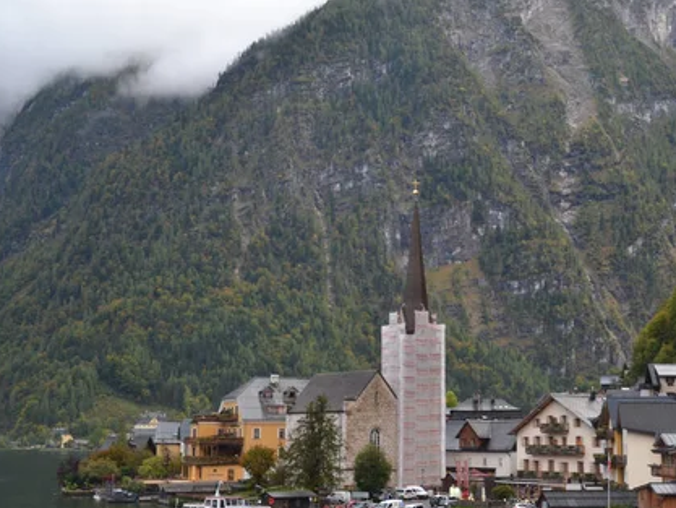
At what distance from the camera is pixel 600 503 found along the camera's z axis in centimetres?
7575

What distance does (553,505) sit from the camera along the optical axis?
7667 cm

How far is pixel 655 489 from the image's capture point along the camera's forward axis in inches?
2694

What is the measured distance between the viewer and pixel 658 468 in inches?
2864

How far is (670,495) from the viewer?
68276 mm

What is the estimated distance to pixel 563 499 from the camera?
77.3 metres

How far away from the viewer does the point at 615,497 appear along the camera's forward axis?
249ft
